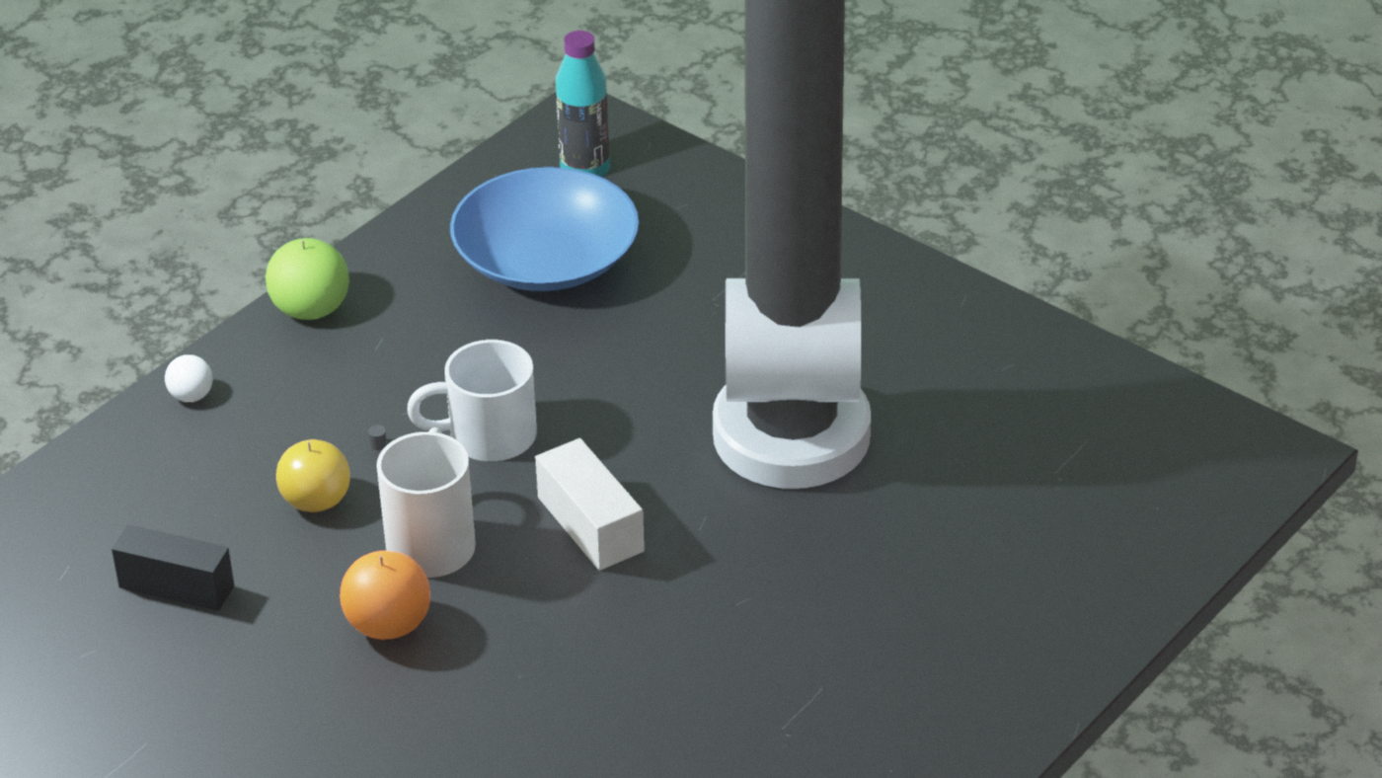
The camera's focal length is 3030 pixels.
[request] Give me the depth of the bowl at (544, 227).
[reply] The camera is 297 centimetres from the bowl at (544, 227).
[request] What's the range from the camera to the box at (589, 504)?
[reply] Depth: 260 centimetres.
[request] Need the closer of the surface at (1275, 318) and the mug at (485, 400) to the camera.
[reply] That would be the mug at (485, 400).
